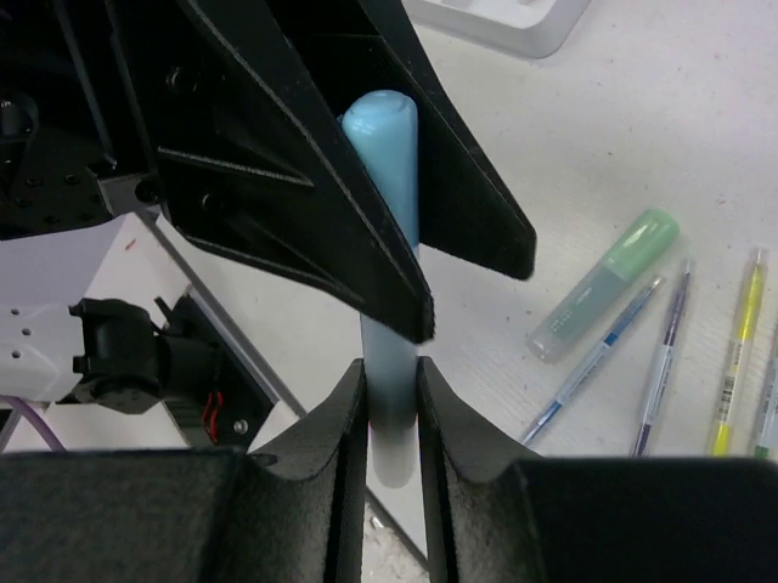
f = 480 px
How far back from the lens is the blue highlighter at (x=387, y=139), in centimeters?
Roughly 9.2 centimeters.
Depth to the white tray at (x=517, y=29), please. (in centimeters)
Approximately 35.0 centimeters.
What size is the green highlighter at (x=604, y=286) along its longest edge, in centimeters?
Roughly 12.0 centimeters at its longest.
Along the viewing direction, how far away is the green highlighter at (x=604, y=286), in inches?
Looks like 11.8 inches.
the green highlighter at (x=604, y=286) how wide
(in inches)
Probably around 1.0 inches.
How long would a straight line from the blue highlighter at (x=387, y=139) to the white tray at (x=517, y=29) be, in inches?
Close to 12.7 inches.
